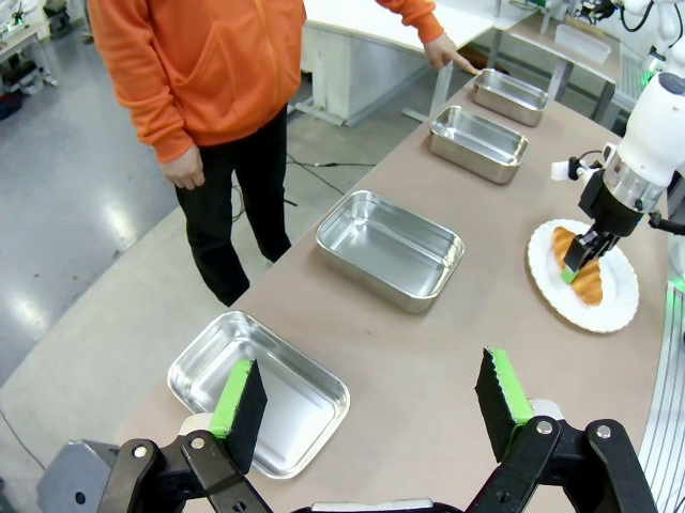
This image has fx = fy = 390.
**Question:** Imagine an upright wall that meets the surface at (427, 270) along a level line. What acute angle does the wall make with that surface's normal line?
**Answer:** 4 deg

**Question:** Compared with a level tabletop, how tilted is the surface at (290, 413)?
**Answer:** 1 deg

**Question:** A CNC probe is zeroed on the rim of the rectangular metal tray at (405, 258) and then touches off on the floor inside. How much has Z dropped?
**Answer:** 5.0 centimetres

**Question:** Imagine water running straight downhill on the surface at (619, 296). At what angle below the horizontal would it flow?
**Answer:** 9 deg

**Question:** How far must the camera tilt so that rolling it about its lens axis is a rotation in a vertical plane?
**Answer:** 53 deg

